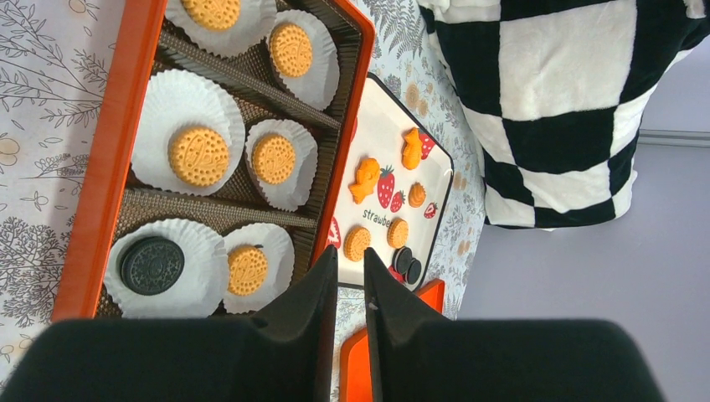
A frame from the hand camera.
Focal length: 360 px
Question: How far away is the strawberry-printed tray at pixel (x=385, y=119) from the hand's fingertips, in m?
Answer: about 0.388 m

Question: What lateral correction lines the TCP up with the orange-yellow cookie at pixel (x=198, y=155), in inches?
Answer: left 5.0 in

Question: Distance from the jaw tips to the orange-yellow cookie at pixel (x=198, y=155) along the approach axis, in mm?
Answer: about 137 mm

